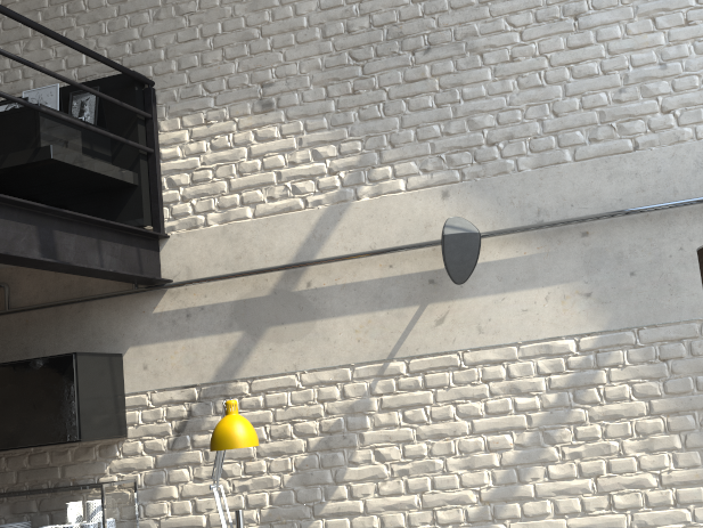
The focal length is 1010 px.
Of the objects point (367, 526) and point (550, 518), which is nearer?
point (550, 518)

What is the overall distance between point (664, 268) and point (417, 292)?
1147 mm

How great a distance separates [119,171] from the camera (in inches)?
200

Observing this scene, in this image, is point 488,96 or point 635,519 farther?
point 488,96

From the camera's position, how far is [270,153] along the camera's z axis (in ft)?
16.8

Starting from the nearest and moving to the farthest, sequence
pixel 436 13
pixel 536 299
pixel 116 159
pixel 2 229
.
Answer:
pixel 2 229 < pixel 536 299 < pixel 436 13 < pixel 116 159

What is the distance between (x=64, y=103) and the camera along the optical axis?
17.9ft

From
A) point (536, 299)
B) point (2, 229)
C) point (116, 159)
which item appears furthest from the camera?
point (116, 159)

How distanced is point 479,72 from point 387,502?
2.06 m

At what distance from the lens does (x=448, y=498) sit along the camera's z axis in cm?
459

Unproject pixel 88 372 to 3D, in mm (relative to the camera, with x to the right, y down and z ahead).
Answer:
(-1260, 519, 5009)

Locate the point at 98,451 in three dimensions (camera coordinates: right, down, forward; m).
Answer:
(-1.28, 0.95, 5.30)

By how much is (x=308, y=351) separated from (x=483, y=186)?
1.16 m

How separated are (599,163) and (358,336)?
1397mm

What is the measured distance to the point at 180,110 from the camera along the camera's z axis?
533cm

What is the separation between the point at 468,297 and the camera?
465cm

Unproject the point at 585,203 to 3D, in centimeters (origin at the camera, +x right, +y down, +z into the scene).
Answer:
(106, -27, 450)

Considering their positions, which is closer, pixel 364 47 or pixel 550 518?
pixel 550 518

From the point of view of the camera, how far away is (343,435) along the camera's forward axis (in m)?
4.81

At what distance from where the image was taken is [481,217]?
467 centimetres

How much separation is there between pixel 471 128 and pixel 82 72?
222 cm

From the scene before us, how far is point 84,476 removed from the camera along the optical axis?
5.31 m

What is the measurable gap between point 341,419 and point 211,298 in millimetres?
920
